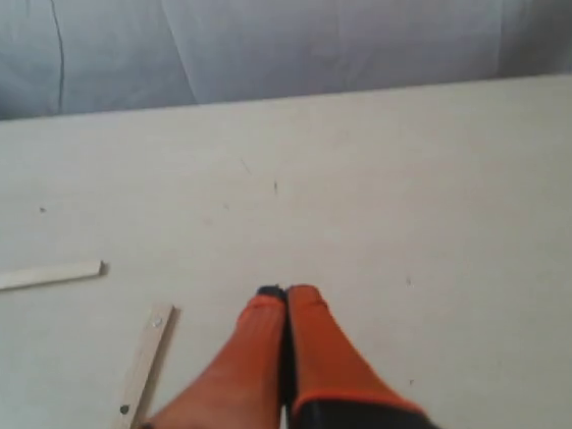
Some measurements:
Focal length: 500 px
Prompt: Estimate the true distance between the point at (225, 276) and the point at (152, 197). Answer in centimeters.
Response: 15.2 cm.

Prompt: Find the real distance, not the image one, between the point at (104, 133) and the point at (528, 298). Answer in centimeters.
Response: 53.0 cm.

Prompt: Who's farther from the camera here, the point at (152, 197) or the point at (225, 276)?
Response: The point at (152, 197).

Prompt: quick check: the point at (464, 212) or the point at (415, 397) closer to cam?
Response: The point at (415, 397).

